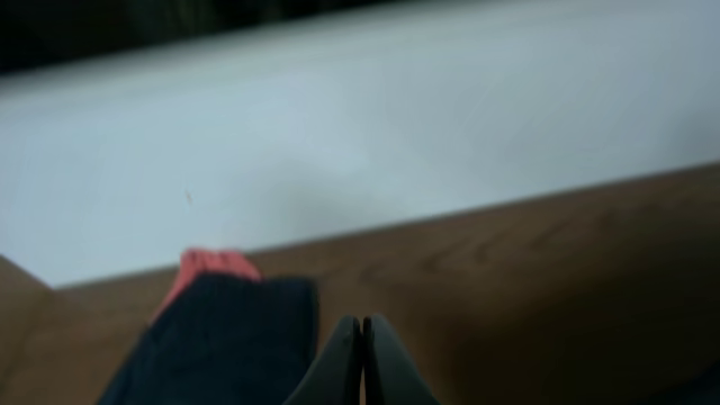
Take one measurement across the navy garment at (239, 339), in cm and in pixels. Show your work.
Real size ~ 25.9 cm
Edge pixels: (140, 339), (315, 339)
Size in pixels = 315 - 140 = 175 px
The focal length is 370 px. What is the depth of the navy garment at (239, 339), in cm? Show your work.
Distance = focal length * real size / size in pixels = 370 * 25.9 / 175 = 54.8 cm
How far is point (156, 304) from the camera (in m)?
0.657
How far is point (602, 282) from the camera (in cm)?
58.5
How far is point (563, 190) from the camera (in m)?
0.711
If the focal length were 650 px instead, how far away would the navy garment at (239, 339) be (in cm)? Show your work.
Distance = focal length * real size / size in pixels = 650 * 25.9 / 175 = 96.2 cm
